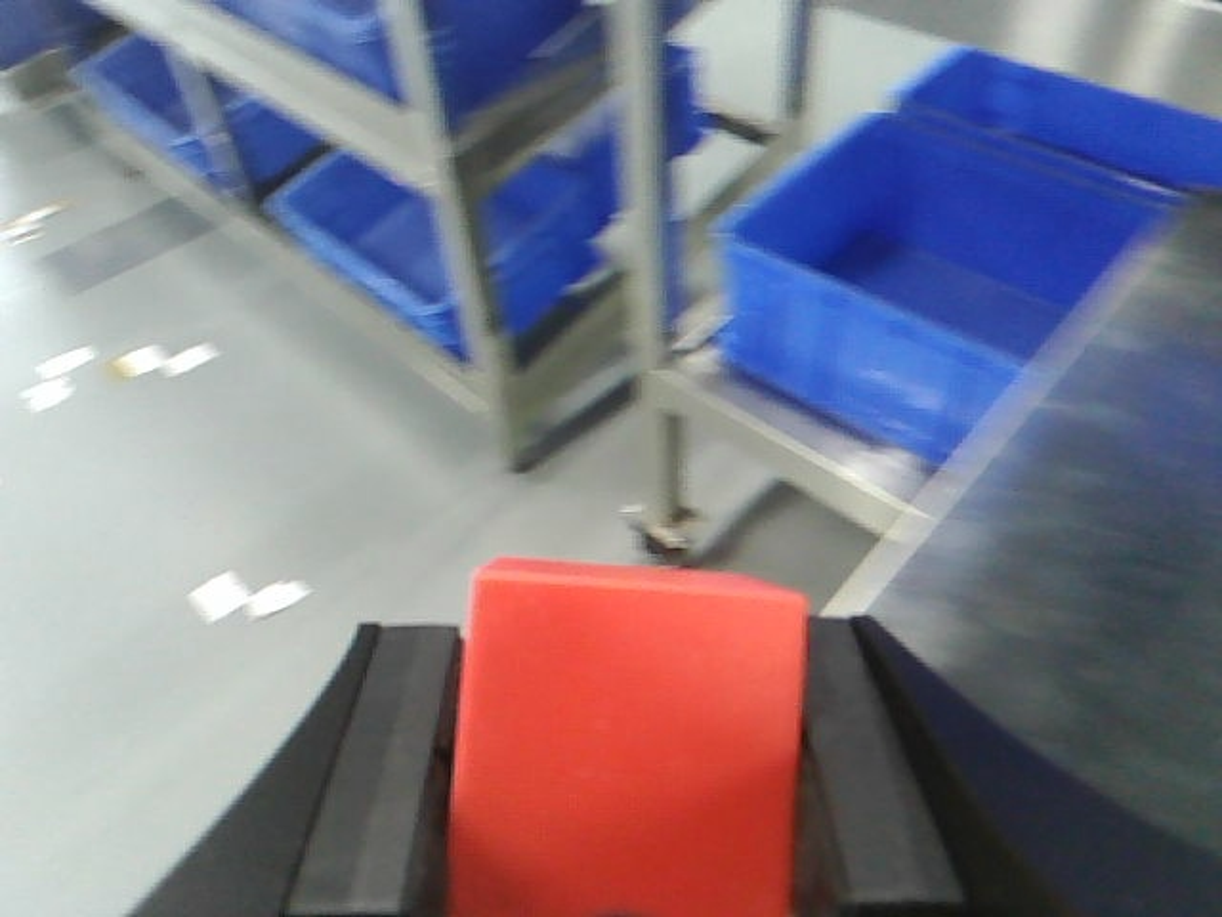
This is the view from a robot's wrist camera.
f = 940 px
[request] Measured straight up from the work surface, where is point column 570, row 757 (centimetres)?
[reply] ~21.0 cm
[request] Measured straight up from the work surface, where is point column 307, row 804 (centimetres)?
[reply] ~22.7 cm
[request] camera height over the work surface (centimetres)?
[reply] ~30.4 cm
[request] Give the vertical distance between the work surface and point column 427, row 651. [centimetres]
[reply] ~21.4 cm
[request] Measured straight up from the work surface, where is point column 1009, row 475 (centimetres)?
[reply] ~0.0 cm
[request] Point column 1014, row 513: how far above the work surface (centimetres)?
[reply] ~0.0 cm
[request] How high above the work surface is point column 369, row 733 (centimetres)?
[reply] ~22.0 cm
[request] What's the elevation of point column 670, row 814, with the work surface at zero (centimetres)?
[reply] ~20.4 cm
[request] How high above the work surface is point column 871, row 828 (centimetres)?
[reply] ~22.2 cm
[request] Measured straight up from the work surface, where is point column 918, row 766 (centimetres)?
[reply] ~21.9 cm
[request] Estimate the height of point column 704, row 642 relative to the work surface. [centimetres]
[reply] ~21.6 cm
